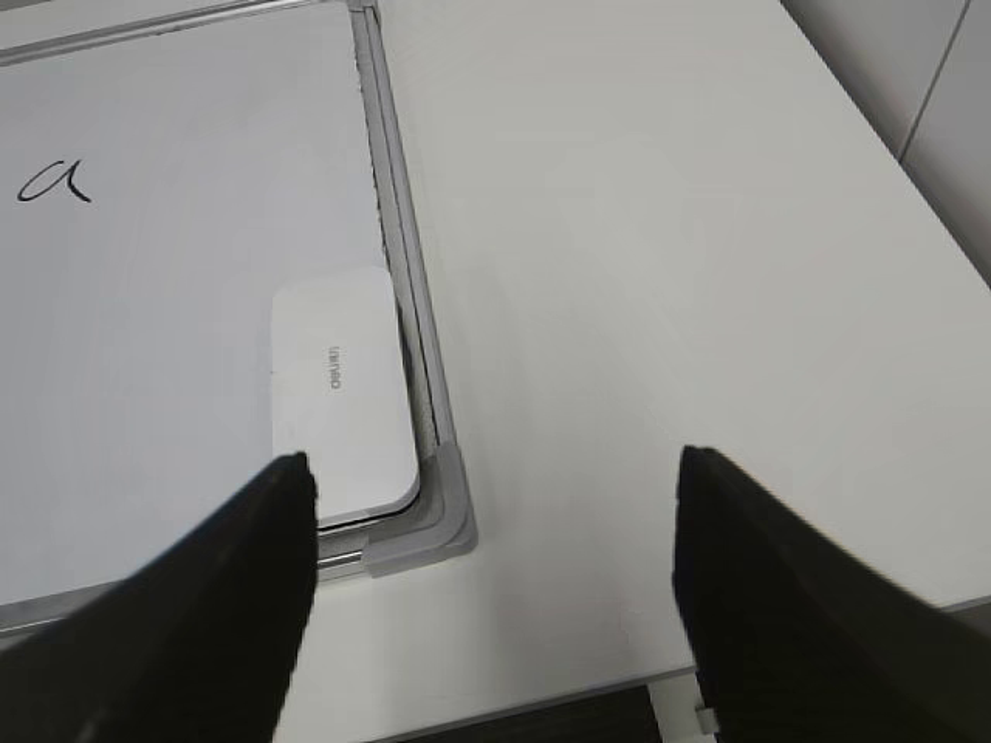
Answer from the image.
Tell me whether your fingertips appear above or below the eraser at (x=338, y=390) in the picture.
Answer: Below
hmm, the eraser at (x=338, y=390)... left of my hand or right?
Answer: Left
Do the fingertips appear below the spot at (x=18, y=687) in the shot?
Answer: No
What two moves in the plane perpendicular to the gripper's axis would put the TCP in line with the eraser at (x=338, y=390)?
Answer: Left 0.070 m / down 0.098 m
